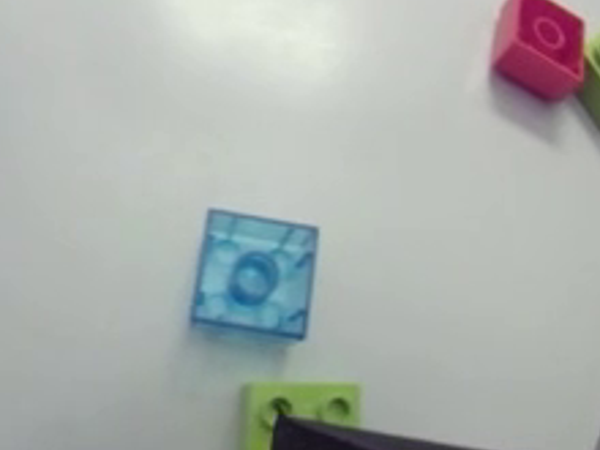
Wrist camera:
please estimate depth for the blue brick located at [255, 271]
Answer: 16.8 cm
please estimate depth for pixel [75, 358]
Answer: 17.1 cm
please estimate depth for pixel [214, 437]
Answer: 17.4 cm
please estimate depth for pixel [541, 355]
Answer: 20.3 cm
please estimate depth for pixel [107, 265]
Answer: 18.1 cm
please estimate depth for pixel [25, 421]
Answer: 16.3 cm
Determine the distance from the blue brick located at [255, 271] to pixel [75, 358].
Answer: 6.0 cm
